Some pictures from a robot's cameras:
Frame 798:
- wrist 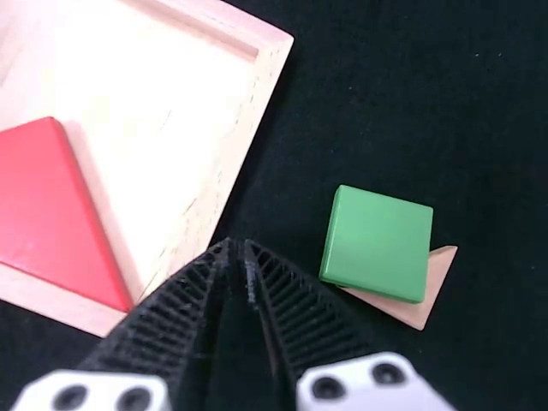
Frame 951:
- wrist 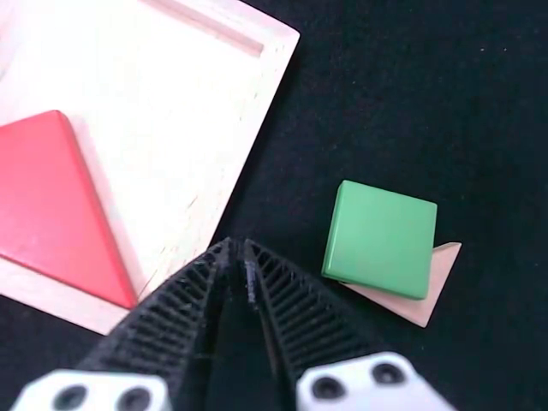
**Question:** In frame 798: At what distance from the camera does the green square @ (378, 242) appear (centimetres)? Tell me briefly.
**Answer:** About 13.4 cm from the camera.

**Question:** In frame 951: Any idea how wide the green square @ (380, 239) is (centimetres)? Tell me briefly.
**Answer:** Around 3.6 cm, I'd say.

